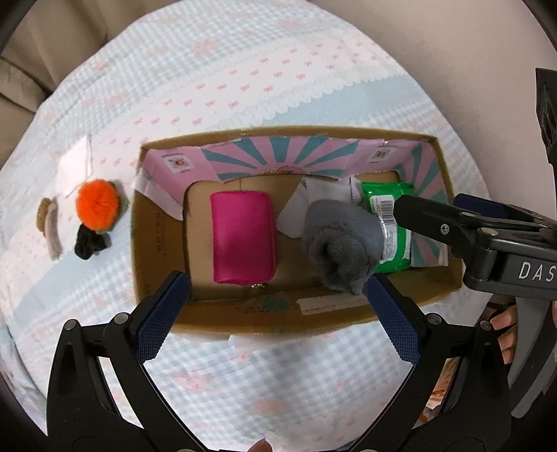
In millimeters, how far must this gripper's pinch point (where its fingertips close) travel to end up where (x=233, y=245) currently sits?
91

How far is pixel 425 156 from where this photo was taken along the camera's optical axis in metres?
0.196

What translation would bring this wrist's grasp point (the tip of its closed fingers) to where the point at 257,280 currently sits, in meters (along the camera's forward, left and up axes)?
(0.079, 0.021, -0.031)

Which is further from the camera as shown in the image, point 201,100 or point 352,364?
point 201,100

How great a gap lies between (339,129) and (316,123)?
112 millimetres

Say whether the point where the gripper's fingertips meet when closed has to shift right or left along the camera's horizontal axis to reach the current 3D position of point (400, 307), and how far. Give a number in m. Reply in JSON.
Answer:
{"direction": "right", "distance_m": 0.053}

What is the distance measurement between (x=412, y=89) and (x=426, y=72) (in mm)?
166

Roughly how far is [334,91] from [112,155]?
1.192ft

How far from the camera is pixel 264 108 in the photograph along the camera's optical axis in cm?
27.4

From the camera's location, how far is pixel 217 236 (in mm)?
212

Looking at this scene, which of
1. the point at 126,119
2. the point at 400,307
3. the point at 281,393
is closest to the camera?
the point at 400,307

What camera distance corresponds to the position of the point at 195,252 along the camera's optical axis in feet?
0.779

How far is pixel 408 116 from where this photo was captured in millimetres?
283

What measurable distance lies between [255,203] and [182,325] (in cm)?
13.9

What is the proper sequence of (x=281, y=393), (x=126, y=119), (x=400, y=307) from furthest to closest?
(x=126, y=119) → (x=281, y=393) → (x=400, y=307)

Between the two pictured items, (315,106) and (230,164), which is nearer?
(230,164)

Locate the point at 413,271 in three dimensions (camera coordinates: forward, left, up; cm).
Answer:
(22.1, -16.7, -6.8)

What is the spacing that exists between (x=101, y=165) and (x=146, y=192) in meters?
0.177

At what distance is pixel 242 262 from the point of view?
0.208m

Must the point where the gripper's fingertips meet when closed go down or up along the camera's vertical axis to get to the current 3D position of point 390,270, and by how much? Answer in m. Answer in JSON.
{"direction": "down", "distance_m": 0.030}

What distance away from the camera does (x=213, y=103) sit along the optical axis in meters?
0.275

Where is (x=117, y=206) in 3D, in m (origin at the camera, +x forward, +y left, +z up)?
(0.244, 0.231, 0.013)

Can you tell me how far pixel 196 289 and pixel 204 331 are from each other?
0.090 metres

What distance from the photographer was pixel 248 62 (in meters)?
0.297

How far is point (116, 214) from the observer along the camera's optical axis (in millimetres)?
244

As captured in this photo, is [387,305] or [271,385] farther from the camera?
[271,385]

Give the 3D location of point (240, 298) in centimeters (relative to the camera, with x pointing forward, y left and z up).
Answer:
(22.5, 4.2, -9.2)
